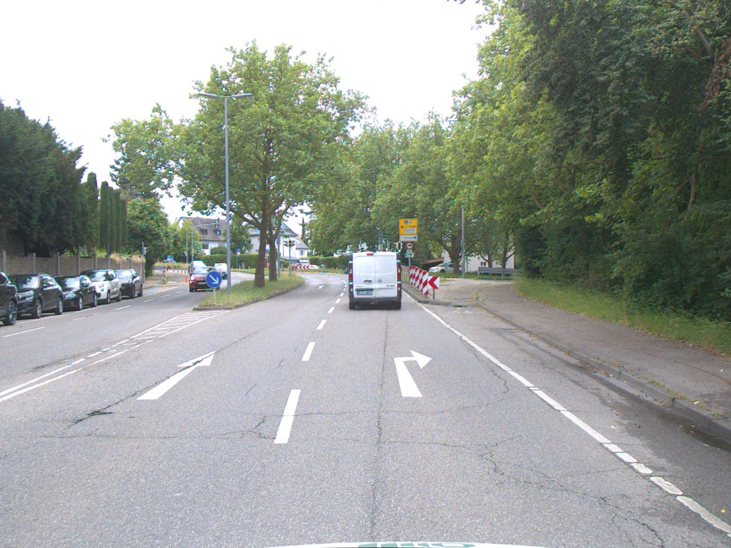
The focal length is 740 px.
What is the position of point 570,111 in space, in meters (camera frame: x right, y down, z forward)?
(3.33, -2.52, 11.92)

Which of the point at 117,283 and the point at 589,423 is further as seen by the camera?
the point at 117,283

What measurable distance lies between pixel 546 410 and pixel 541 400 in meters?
0.49

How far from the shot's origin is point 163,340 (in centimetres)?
1598

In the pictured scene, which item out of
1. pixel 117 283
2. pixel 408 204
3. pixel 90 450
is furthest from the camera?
pixel 408 204

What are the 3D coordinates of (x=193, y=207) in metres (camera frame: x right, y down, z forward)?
(-10.35, -3.80, 44.50)

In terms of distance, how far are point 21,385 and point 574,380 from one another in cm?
753

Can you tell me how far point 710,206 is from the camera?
12.3 meters

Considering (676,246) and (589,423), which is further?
(676,246)

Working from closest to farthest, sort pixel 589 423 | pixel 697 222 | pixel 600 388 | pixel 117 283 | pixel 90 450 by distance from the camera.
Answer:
pixel 90 450 < pixel 589 423 < pixel 600 388 < pixel 697 222 < pixel 117 283

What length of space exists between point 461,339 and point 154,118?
90.5 ft

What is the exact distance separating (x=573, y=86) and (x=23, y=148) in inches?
995

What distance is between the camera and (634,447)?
258 inches

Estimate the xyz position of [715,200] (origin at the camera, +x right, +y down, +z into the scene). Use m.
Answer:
(7.04, -1.40, 14.70)

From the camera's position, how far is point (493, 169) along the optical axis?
29.0 meters

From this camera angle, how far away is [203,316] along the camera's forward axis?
23.0m

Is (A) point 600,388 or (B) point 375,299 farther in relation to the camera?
(B) point 375,299

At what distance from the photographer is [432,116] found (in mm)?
79250

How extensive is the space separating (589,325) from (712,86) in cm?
579

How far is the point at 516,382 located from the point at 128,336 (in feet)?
34.6

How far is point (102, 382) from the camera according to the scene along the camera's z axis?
10234 millimetres

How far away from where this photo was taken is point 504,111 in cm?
2173

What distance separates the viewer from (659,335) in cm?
1422
